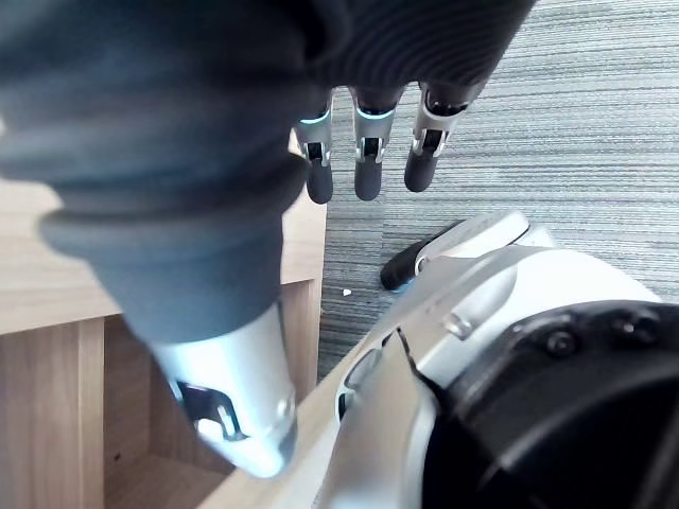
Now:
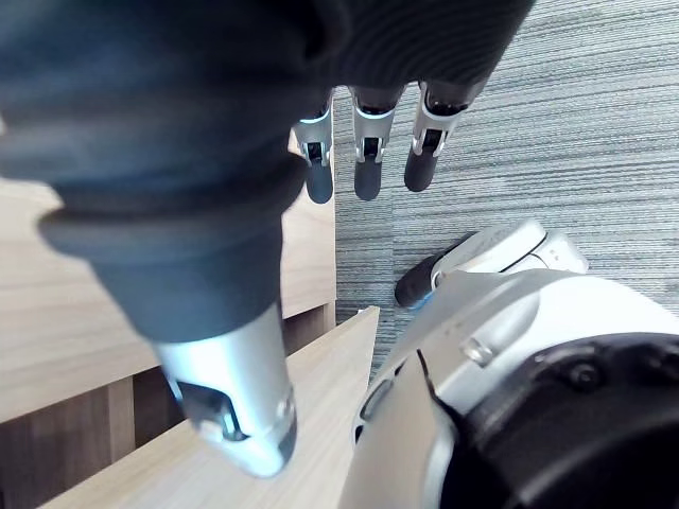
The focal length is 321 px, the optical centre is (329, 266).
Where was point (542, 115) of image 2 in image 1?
[542, 108]
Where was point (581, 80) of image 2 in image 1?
[584, 75]
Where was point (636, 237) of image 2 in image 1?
[620, 237]
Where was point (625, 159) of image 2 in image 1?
[618, 159]
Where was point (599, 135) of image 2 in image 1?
[596, 132]
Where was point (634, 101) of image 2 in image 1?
[634, 101]
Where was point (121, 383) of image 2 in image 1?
[92, 326]
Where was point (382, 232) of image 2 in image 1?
[373, 214]
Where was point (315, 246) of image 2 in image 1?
[305, 222]
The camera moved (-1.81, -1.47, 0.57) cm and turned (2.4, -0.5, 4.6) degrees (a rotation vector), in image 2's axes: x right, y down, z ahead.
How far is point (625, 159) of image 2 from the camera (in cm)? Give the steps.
Match in image 1: (618, 159)
Lens distortion: small
Corrected for the turn = (618, 159) rotated by (-2.4, 0.5, -4.6) degrees = (610, 150)
Disparity in x = 610 - 625 = -15 px
Pixels from centre = 610 - 329 = 281 px
Depth = (focal length * move right - pixels from centre * move ahead) / disparity = (321 * (-1.81) - 281 * 0.57) / (-15) = (-581.01 - 160.17) / (-15) = -741.18 / (-15) = 49.4 cm
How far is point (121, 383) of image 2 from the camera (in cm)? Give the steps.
Match in image 1: (92, 326)
Lens distortion: small
Corrected for the turn = (92, 326) rotated by (-2.4, 0.5, -4.6) degrees = (100, 358)
Disparity in y = 358 - 383 = -25 px
Pixels from centre = 358 - 266 = 92 px
Depth = (focal length * move down - pixels from centre * move ahead) / disparity = (321 * (-1.47) - 92 * 0.57) / (-25) = (-471.87 - 52.44) / (-25) = -524.31 / (-25) = 21.0 cm
